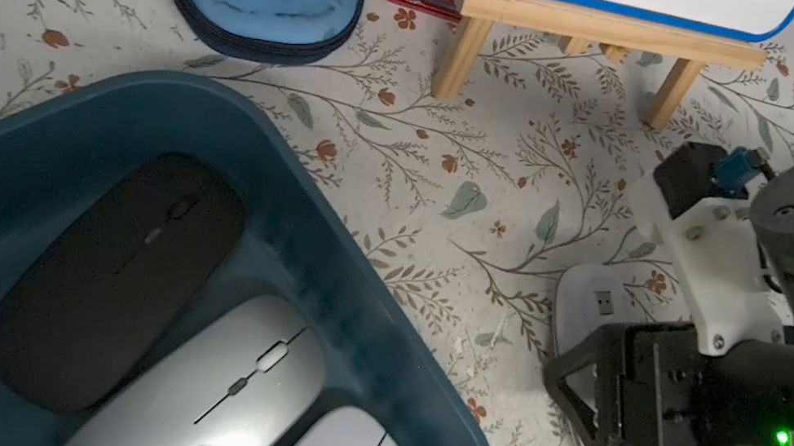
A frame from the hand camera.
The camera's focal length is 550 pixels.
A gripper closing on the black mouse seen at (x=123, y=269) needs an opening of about 0.056 metres.
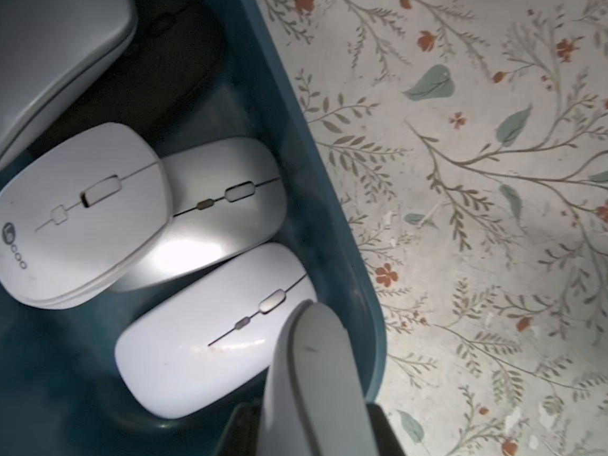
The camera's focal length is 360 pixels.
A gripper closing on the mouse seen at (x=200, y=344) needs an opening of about 0.055 metres.
